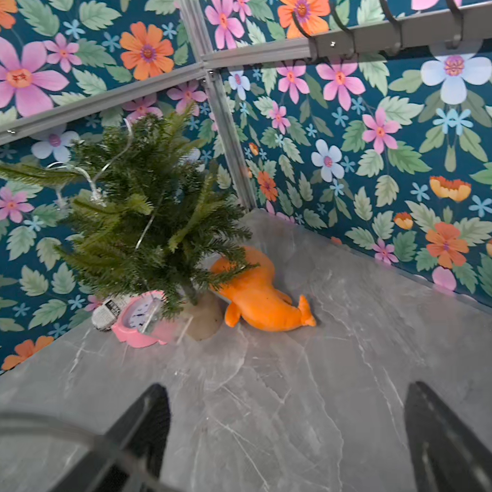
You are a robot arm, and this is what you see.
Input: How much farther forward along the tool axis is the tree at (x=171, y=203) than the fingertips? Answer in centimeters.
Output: 37.3 cm.
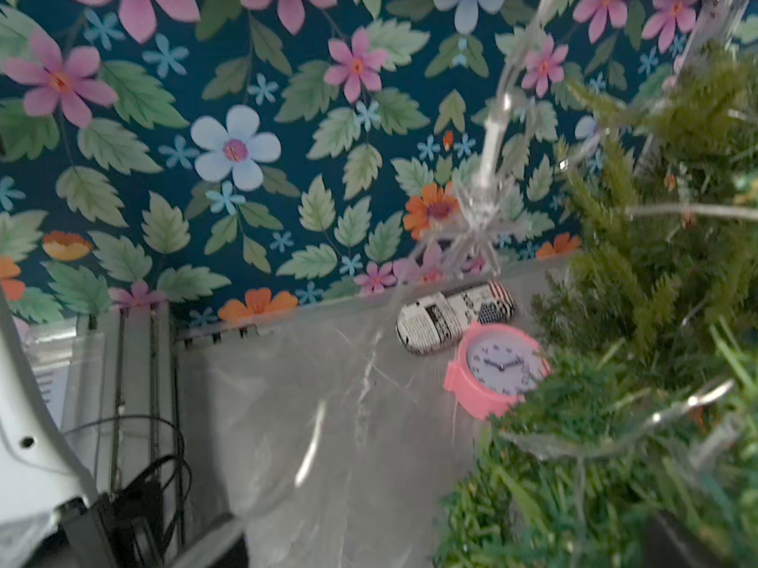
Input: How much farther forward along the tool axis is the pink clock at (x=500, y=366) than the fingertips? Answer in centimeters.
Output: 37.0 cm.
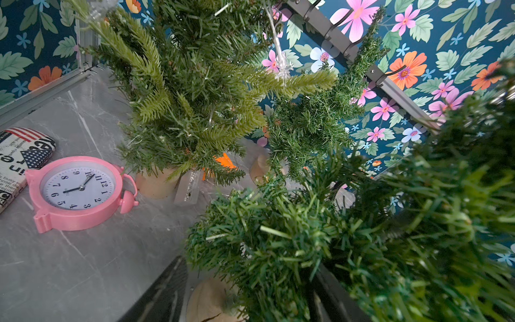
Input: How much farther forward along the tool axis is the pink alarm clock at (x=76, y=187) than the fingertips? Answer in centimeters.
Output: 16.9 cm.
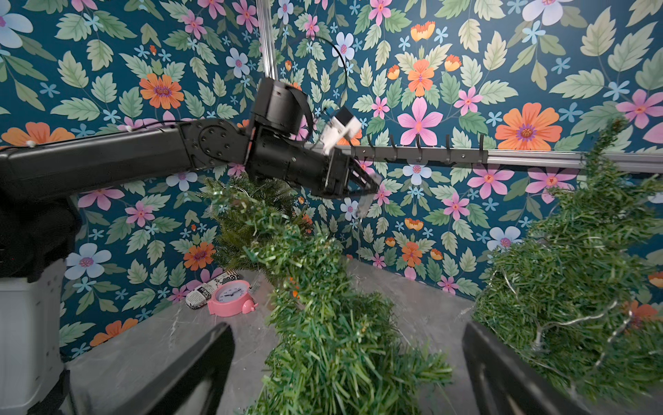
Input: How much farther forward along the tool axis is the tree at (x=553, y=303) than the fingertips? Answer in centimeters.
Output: 13.6 cm.
